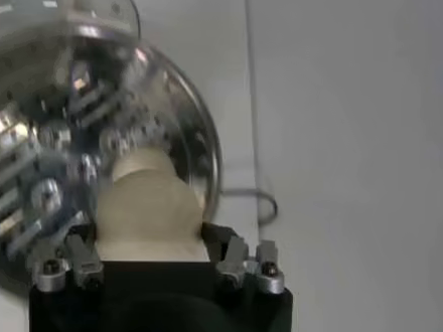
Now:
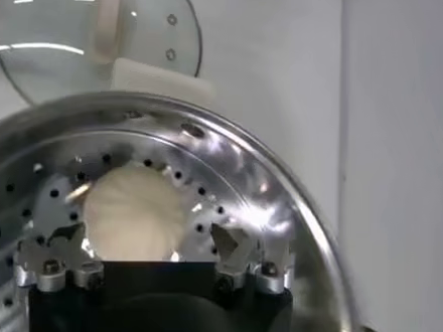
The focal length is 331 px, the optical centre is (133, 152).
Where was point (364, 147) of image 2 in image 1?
[265, 85]
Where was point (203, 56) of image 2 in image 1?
[142, 32]
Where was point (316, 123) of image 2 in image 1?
[232, 74]
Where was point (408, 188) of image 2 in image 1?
[289, 102]
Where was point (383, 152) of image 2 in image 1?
[275, 84]
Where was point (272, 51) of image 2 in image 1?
[193, 26]
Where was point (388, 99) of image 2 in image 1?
[274, 47]
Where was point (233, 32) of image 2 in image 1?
[162, 14]
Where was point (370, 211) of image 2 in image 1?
[272, 128]
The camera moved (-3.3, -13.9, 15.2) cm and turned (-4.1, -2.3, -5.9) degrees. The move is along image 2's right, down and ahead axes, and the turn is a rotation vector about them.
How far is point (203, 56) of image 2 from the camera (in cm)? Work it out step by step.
In image 1: (142, 32)
Lens distortion: small
Without the rotation = (142, 32) rotated by (4.1, 2.3, 5.9) degrees = (170, 6)
Shift in y = 6 - 56 = -50 px
Pixels from centre = 6 - 152 = -146 px
Depth = (focal length * move down - pixels from centre * move ahead) / shift = (331 * (-13.9) - (-146) * 15.2) / (-50) = (-4600.9 - (-2219.2)) / (-50) = -2381.7 / (-50) = 47.6 cm
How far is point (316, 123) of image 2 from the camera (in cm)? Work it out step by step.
In image 1: (232, 74)
Lens distortion: small
Without the rotation = (232, 74) rotated by (4.1, 2.3, 5.9) degrees = (258, 59)
Shift in y = 59 - 123 = -64 px
Pixels from centre = 59 - 152 = -93 px
Depth = (focal length * move down - pixels from centre * move ahead) / shift = (331 * (-13.9) - (-93) * 15.2) / (-64) = (-4600.9 - (-1413.6)) / (-64) = -3187.3 / (-64) = 49.8 cm
